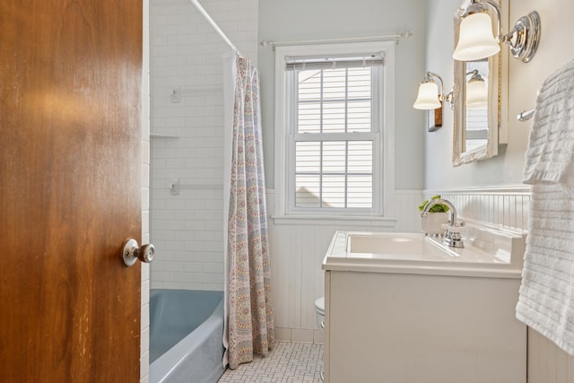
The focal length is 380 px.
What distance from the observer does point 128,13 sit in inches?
37.5

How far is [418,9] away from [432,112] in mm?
910

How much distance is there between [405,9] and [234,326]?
241cm

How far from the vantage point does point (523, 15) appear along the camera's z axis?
46.8 inches

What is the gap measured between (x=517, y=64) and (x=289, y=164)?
1.80m

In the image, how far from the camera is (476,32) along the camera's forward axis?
1205 millimetres

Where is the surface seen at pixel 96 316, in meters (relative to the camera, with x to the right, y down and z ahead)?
(-0.42, 0.27, 0.83)

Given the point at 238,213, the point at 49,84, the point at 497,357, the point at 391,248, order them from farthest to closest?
the point at 238,213 > the point at 391,248 > the point at 497,357 > the point at 49,84

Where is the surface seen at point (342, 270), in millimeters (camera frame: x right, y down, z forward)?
(165, 237, 1135)

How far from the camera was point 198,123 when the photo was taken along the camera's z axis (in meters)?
2.78

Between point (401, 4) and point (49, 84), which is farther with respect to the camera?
point (401, 4)

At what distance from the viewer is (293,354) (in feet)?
8.30

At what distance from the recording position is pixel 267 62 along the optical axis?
2803mm

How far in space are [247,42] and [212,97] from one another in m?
0.50

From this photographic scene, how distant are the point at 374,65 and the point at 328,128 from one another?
0.56m

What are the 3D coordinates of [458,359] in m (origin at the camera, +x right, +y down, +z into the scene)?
(0.48, 0.47, 1.06)

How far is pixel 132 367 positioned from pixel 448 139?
1.78 meters

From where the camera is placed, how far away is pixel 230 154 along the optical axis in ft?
7.51

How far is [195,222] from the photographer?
2.80 meters

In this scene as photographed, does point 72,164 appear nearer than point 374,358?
Yes

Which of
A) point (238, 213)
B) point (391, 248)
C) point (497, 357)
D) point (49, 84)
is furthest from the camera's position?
point (238, 213)

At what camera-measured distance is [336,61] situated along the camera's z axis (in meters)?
2.78
